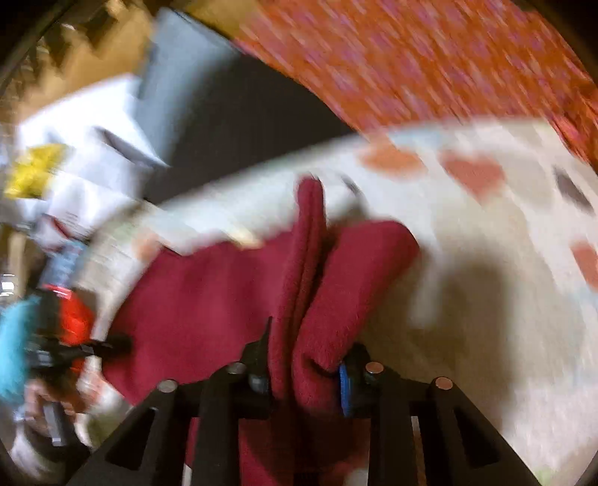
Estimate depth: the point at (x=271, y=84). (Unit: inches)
11.8 in
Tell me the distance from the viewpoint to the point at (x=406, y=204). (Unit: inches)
8.5 in
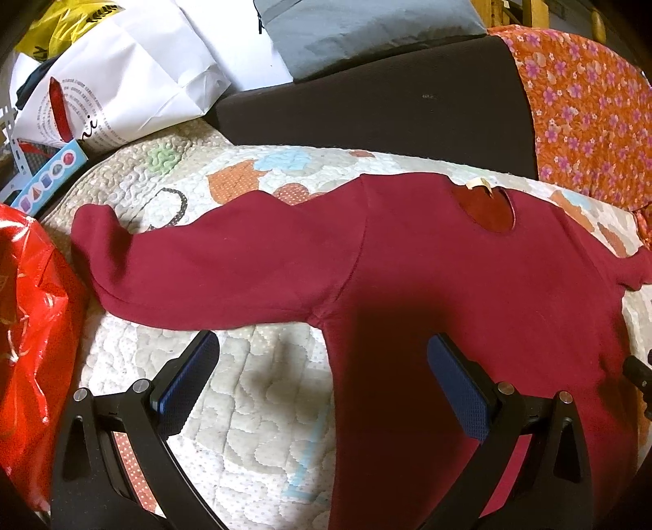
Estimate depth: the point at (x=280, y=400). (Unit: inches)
6.2 in
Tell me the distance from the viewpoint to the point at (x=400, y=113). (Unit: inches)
13.2 in
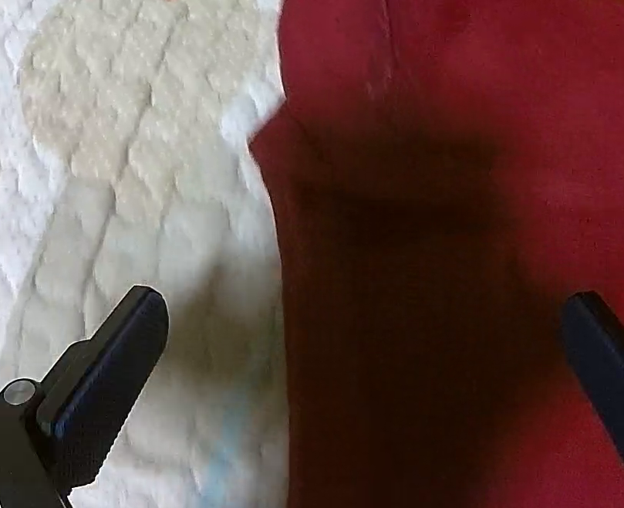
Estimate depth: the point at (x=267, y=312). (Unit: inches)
6.5 in
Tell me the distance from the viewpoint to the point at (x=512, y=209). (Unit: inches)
6.3 in
